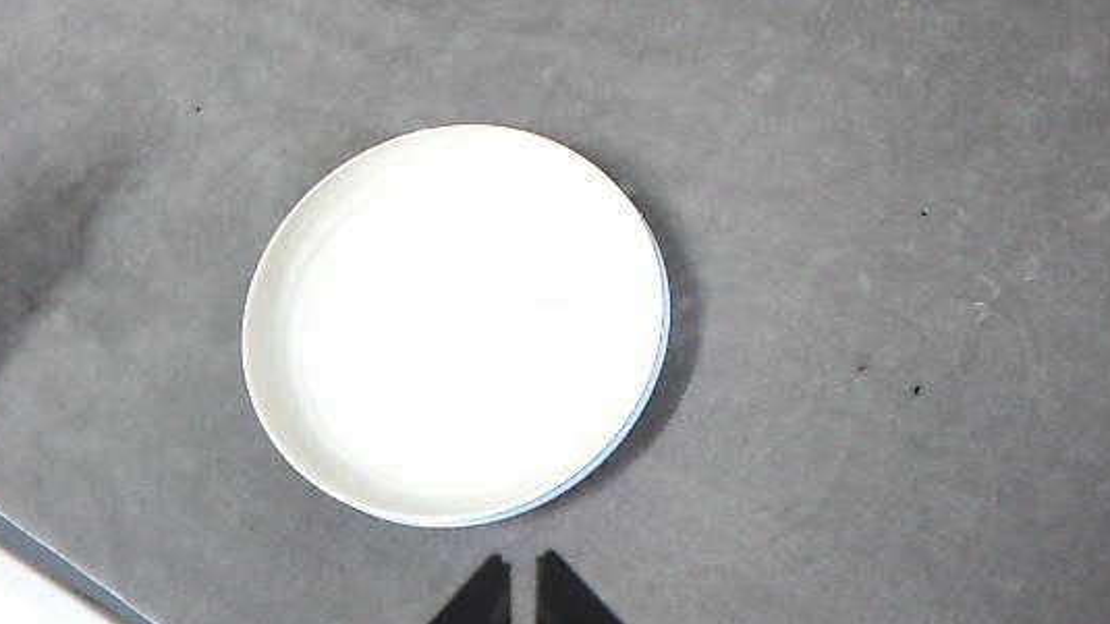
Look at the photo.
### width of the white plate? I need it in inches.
8.0

